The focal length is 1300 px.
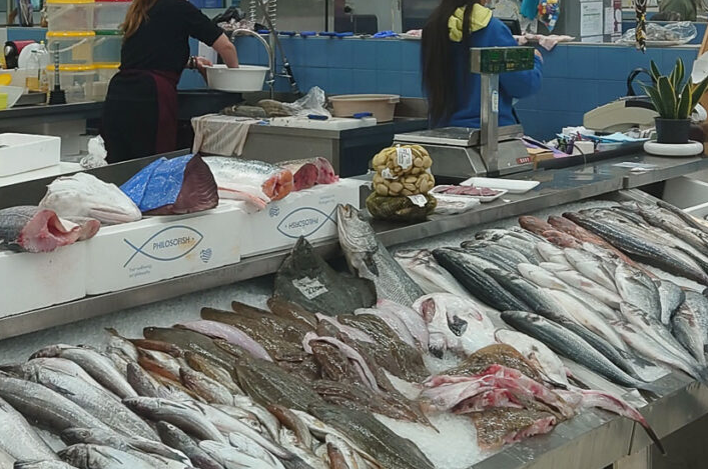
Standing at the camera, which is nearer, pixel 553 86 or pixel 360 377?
pixel 360 377

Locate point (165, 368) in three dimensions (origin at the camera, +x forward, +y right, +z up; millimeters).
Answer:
(2675, -387, -276)

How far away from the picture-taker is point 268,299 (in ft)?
10.6

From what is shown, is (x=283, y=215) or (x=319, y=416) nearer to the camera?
(x=319, y=416)

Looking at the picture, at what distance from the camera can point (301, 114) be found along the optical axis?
6932 mm

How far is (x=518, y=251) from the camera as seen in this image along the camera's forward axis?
3822 millimetres

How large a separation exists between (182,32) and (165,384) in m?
4.49

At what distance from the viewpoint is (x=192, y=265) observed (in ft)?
9.88

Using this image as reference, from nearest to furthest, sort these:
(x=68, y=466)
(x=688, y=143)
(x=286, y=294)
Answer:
(x=68, y=466) < (x=286, y=294) < (x=688, y=143)

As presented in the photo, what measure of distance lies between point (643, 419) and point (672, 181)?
2.29 metres

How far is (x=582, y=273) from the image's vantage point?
149 inches

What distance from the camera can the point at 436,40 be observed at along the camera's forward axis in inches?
220

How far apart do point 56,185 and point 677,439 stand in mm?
2560

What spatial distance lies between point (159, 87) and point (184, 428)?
15.2 feet

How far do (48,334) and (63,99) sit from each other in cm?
489

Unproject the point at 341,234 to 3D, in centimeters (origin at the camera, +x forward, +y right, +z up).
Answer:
(343, -3, 0)

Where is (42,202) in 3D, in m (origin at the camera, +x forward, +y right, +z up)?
(2.82, -0.67, 0.07)

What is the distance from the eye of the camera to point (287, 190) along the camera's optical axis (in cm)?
328

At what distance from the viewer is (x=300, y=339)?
9.88ft

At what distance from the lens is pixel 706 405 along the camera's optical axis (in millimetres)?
3403

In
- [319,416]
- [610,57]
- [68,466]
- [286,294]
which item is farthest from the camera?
[610,57]

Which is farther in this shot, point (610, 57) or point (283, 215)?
point (610, 57)

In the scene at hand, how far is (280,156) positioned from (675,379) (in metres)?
3.70
